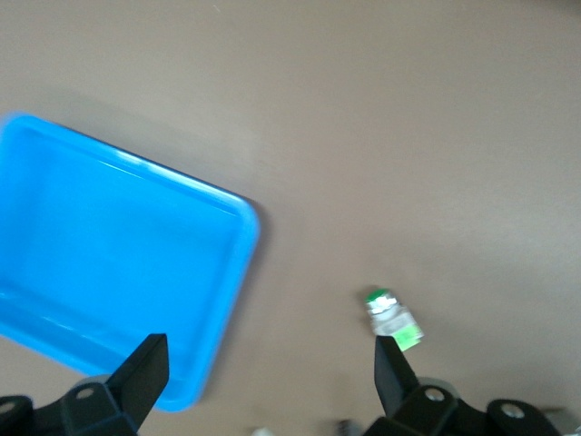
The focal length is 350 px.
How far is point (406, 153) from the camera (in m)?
0.379
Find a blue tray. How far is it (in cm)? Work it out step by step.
Position in the image: (122, 249)
Edges: (62, 363), (142, 158)
Apparent span = √((142 - 62)² + (363 - 158)²) = 220 px
Real span ≈ 26.5 cm
Distance from the camera = focal length × real span / apparent span = 350 × 26.5 / 220 = 42.2 cm
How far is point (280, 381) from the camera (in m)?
0.414
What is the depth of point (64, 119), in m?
0.424
